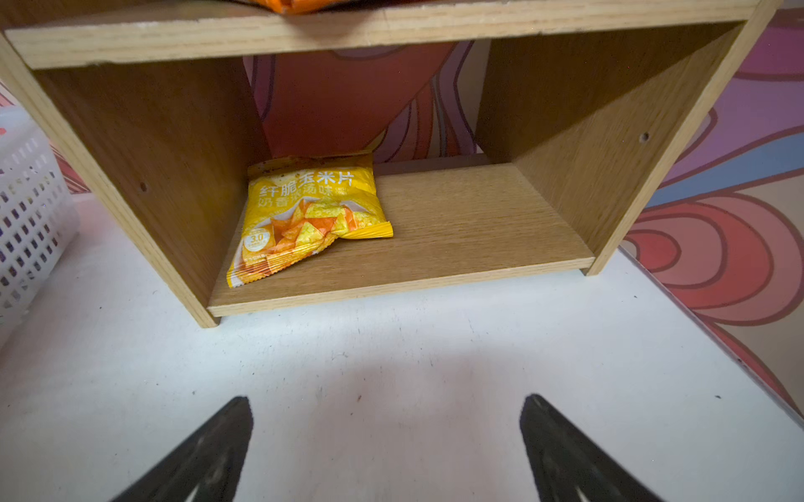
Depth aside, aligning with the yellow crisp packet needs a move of six centimetres to the left and one centimetre up.
